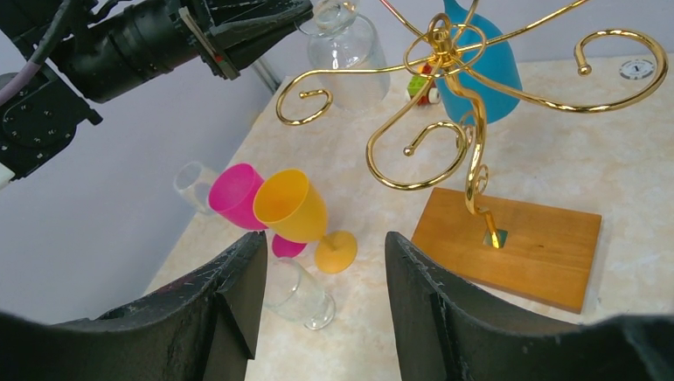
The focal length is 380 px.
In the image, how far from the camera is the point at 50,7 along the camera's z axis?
10.69 inches

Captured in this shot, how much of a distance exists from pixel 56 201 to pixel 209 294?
74.1 centimetres

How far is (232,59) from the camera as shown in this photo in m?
0.316

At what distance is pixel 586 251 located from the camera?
43.0cm

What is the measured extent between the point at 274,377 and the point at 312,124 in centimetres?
50.2

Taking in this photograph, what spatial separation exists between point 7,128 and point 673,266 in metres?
0.631

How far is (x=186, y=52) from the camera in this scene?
0.313m

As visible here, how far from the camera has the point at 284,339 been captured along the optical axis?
0.556 m

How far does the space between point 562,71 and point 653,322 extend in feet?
2.308

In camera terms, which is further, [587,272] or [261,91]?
[261,91]

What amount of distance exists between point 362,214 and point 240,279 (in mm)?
526

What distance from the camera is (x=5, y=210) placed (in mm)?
604

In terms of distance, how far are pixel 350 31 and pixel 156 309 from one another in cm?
28.3

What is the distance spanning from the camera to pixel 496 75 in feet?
1.178

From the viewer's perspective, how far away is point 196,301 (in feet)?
0.264

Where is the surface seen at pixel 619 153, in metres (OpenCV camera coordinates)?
(0.373, -0.049, 0.497)

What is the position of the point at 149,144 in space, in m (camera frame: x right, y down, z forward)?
(-0.391, -0.096, 0.781)

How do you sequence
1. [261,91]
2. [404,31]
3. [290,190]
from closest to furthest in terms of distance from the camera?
1. [290,190]
2. [404,31]
3. [261,91]

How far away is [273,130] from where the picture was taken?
2.862 ft

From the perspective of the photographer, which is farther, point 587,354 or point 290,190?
point 290,190

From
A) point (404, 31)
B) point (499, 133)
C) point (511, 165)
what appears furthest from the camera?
point (404, 31)

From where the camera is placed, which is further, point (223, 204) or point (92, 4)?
point (223, 204)

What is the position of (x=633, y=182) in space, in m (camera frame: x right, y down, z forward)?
(0.370, -0.011, 0.470)
